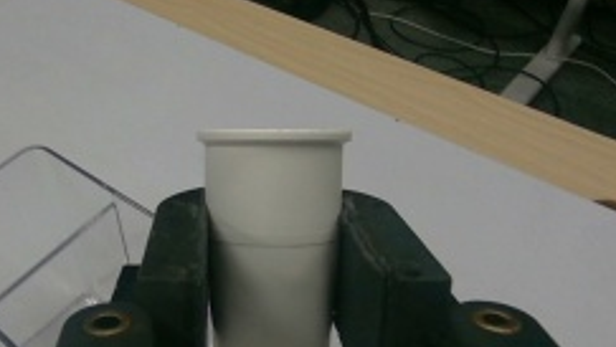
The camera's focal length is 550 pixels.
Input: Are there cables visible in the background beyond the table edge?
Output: Yes, there are.
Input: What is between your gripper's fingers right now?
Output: A white cylindrical object with a rim at the top is between my fingers.
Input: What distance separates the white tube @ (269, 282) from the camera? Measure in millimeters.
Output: Around 89 millimetres
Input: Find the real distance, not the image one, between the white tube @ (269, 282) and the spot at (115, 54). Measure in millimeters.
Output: Around 380 millimetres
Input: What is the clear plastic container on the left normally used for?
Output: Holding or storing items.
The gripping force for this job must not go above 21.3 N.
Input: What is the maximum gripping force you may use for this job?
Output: The maximum gripping force is 21.3 N.
